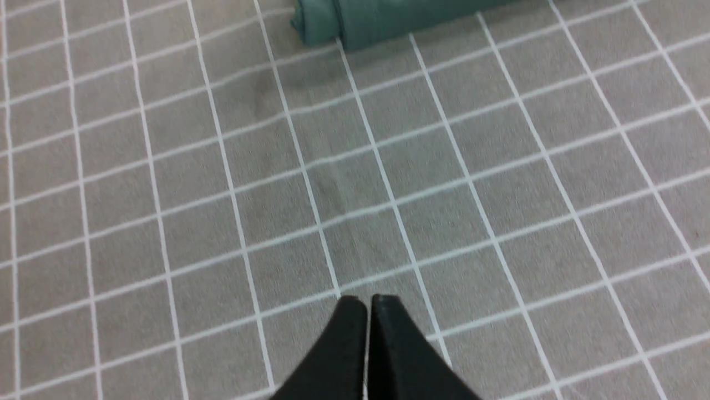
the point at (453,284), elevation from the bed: 0.0cm
